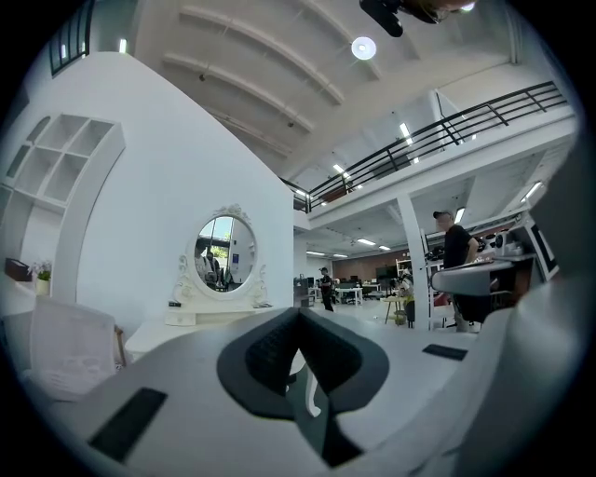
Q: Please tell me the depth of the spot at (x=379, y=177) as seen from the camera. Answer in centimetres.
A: 280.6 cm.
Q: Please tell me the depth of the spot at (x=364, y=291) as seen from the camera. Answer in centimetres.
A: 600.4 cm.
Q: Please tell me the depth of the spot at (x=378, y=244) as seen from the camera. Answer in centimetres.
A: 556.2 cm.
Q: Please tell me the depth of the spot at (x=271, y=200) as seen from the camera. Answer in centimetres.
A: 134.7 cm.
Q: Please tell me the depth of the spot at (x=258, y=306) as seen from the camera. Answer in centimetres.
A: 93.0 cm.
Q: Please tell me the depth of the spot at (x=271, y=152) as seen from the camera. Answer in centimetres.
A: 522.2 cm.
